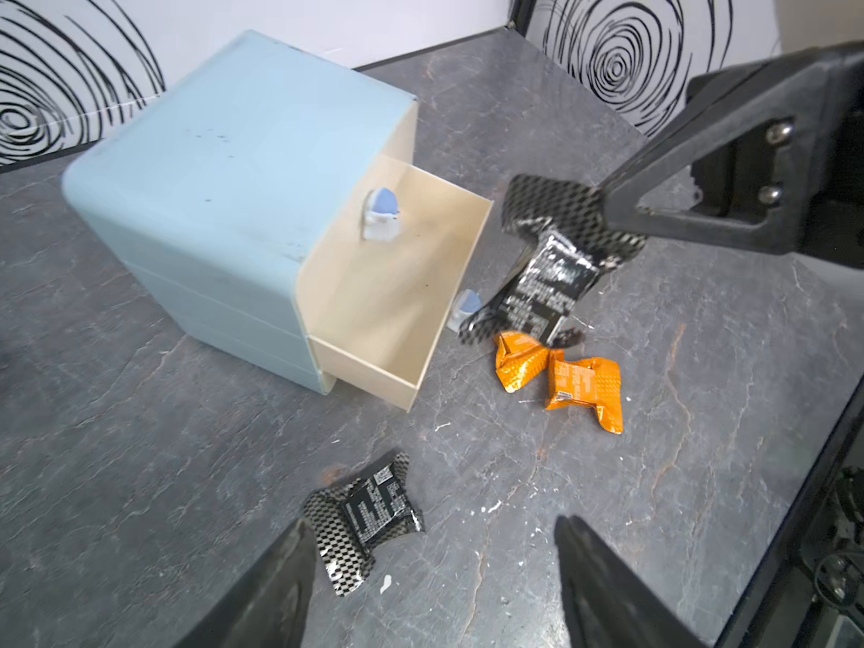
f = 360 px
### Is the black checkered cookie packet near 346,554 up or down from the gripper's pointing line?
The gripper should go down.

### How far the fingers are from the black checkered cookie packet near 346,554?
The gap is 20 cm.

